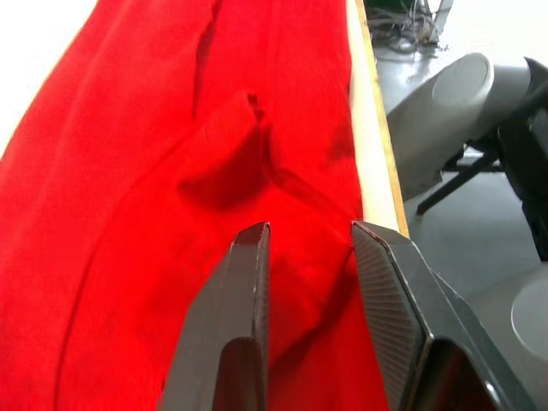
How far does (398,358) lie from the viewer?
65 millimetres

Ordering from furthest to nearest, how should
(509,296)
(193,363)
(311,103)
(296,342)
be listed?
(509,296), (311,103), (296,342), (193,363)

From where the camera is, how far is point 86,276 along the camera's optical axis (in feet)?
0.352

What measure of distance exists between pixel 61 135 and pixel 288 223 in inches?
4.20

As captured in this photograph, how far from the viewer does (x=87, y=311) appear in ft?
0.334

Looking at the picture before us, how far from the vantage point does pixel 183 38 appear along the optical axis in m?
0.172

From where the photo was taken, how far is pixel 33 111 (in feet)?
0.495

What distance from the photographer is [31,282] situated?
108 mm

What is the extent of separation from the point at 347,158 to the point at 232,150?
46mm

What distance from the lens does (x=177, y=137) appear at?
0.447 feet

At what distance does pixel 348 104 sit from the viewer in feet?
0.498

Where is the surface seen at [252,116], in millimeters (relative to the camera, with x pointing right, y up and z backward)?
(-8, 36, -132)

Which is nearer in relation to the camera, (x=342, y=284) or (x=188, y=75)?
(x=342, y=284)

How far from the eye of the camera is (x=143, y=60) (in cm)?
16.5

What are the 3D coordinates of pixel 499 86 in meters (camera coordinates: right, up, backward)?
(0.205, 0.109, -0.299)

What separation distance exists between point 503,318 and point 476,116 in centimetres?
18.5

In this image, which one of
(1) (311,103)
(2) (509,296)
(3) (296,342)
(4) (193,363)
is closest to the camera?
(4) (193,363)

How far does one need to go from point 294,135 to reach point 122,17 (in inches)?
5.42

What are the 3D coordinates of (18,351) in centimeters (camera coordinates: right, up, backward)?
(-7.5, -4.2, -9.8)

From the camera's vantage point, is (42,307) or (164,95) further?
(164,95)

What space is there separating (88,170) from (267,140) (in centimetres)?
7.1

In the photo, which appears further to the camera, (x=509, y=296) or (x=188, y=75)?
(x=509, y=296)

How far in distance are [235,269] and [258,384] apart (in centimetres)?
2.2
